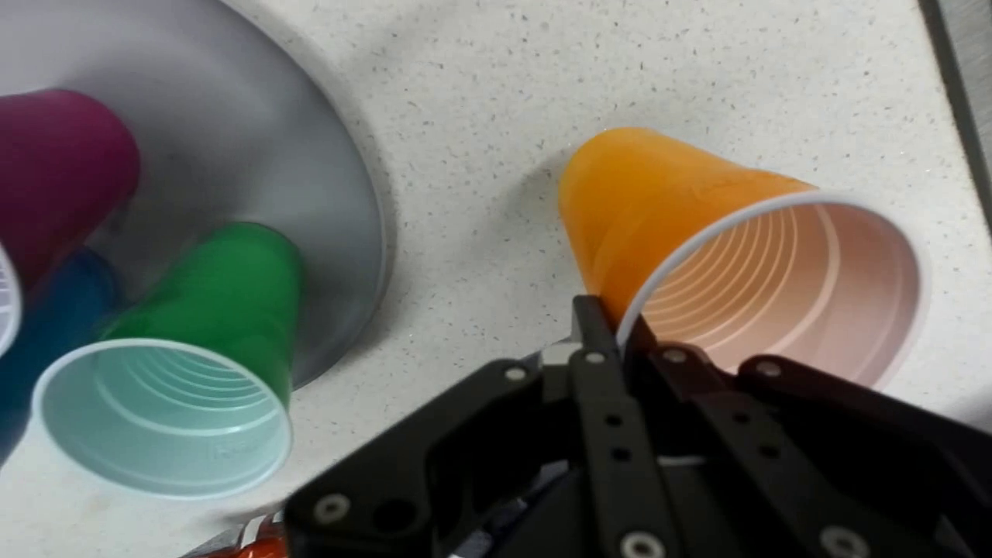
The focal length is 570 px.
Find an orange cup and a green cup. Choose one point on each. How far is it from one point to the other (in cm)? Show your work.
Orange cup: at (759, 264), depth ~ 20.7 cm
Green cup: at (163, 400), depth ~ 26.9 cm
Offset across the image ~ 26.2 cm
Depth offset = 26.9 - 20.7 = 6.2 cm
Straight-line distance = sqrt(offset across the image**2 + depth offset**2) = sqrt(26.2**2 + 6.2**2) = 26.9 cm
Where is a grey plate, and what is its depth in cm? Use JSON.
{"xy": [249, 153], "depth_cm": 28.5}
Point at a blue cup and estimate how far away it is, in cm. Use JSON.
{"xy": [74, 301], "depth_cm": 28.4}
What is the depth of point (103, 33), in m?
0.253
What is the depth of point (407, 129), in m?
0.287
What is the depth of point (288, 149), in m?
0.285
